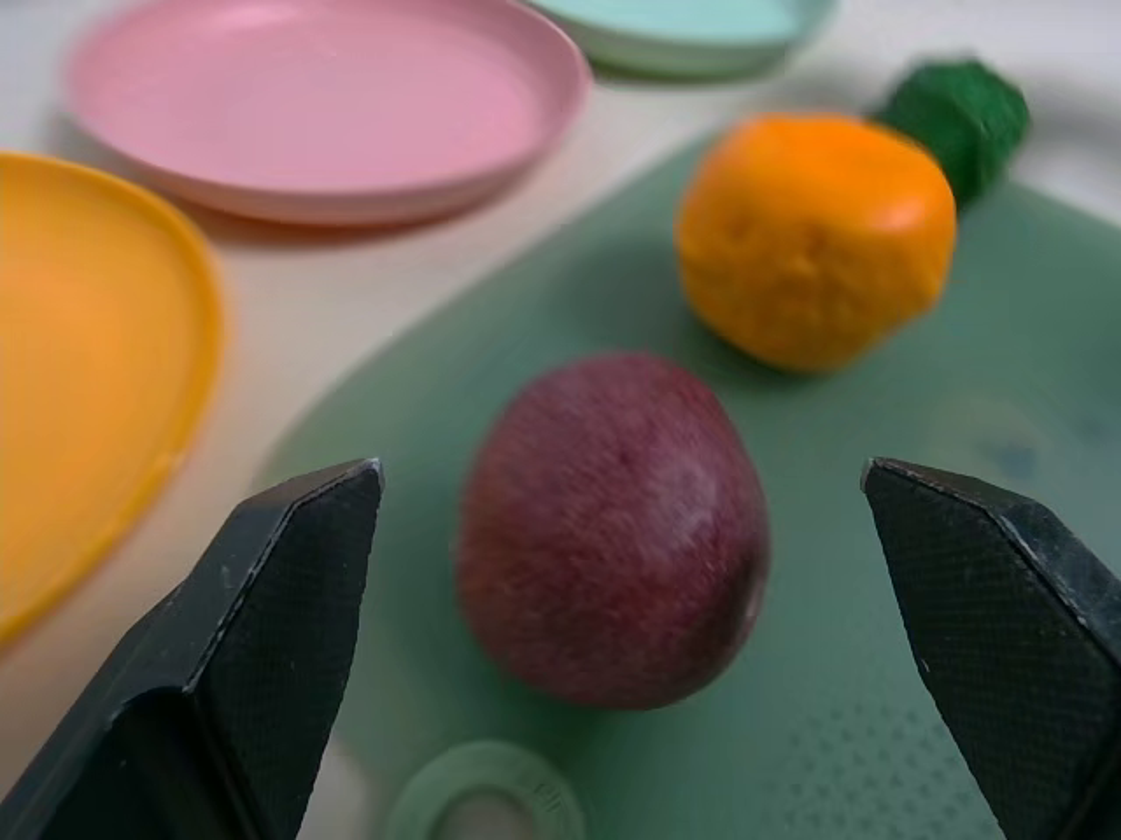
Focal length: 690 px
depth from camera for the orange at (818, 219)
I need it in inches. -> 6.4 in.
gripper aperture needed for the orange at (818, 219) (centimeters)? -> 6.9 cm.
